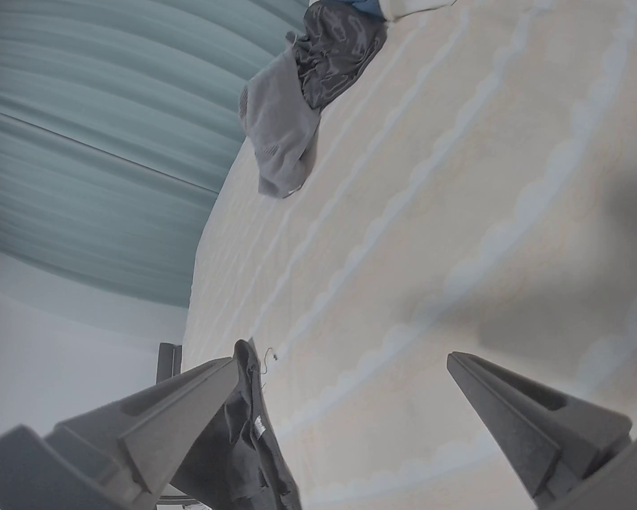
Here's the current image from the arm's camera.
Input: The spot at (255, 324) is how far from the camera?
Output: 328 millimetres
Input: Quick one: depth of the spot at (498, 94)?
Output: 104 millimetres
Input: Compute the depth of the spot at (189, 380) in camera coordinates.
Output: 69 millimetres
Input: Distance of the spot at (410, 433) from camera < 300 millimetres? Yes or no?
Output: Yes
